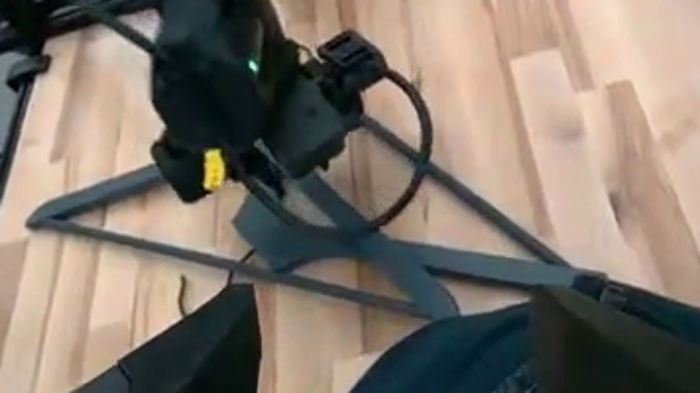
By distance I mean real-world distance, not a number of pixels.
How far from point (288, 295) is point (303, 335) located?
3.8cm

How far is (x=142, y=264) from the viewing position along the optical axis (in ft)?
1.86

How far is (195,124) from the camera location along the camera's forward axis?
34.9 cm

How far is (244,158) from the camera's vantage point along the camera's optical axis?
17.74 inches

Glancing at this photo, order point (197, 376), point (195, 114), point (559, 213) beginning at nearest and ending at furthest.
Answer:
point (197, 376)
point (195, 114)
point (559, 213)

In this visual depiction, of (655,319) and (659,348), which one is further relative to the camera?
(655,319)

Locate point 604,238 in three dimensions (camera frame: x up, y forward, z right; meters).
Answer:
(-0.030, 0.453, 0.181)

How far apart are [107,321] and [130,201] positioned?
0.12 metres

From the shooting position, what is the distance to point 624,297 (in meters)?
0.35

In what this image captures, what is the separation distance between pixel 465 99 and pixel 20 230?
0.46m

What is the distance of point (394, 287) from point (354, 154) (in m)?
0.14

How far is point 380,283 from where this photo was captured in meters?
0.49

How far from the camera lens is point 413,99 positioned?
540mm

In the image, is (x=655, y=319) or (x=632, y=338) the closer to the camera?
(x=632, y=338)

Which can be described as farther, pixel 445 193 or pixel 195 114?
pixel 445 193

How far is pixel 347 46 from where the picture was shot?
47.1 centimetres

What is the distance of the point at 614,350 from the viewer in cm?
8.0

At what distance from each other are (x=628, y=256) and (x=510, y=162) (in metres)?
0.12

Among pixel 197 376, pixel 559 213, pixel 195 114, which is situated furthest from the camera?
pixel 559 213

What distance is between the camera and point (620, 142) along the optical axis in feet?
1.60

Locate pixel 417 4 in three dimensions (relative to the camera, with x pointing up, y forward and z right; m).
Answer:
(0.190, 0.631, 0.067)

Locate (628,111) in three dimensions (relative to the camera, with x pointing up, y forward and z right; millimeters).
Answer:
(67, 499, 218)

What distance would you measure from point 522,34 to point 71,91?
503 millimetres
